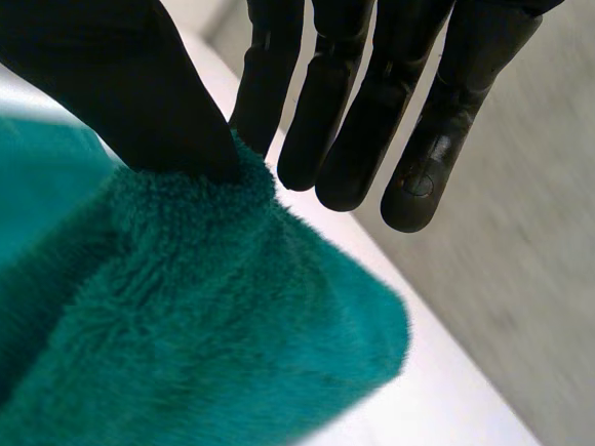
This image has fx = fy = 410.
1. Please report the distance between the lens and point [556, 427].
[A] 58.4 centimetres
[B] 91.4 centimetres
[A]
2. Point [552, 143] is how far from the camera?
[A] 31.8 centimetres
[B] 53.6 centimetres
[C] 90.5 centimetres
[B]
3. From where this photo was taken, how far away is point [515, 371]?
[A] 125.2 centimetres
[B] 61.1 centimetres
[B]
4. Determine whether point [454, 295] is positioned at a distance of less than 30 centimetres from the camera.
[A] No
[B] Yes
[A]
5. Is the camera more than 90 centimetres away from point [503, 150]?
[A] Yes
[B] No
[B]
